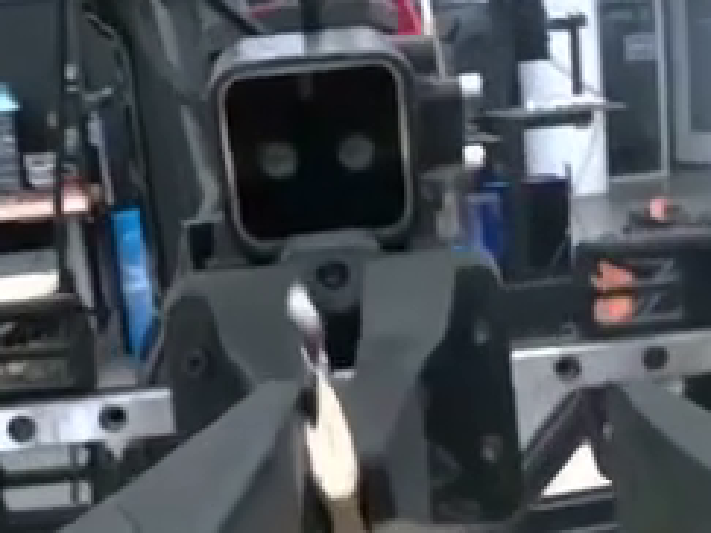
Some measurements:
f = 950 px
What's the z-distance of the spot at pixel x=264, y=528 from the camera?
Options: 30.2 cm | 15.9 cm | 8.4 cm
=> 8.4 cm
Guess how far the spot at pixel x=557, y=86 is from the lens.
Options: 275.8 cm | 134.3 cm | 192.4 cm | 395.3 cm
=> 395.3 cm
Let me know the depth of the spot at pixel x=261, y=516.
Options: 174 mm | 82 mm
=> 82 mm
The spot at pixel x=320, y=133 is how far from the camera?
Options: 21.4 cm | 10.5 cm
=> 21.4 cm
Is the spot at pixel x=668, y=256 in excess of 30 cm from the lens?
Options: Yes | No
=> No
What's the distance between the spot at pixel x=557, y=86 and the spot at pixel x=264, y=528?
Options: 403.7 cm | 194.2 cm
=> 403.7 cm
